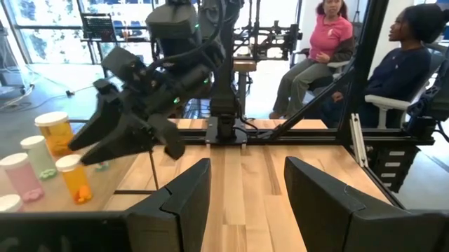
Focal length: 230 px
Q: Which way does the white cap @ x=49, y=119 travel if it's shoved outward, away from the photo's middle, left or right?
A: Left
Q: If this scene were split into depth-ordered layers for compositing, would the layer for the white cap @ x=49, y=119 sit below the layer for the small pink bottle @ x=11, y=204?
A: Yes
Q: Which side of the image centre has room free of the white cap @ x=49, y=119, left or right?
A: Right
Q: Which side, left or right, should the arm veer to avoid clipping the small pink bottle @ x=11, y=204?
A: Right
Q: Assuming they are the same real size, which would fill less of this camera's frame, the white cap @ x=49, y=119 or the small pink bottle @ x=11, y=204?
A: The white cap
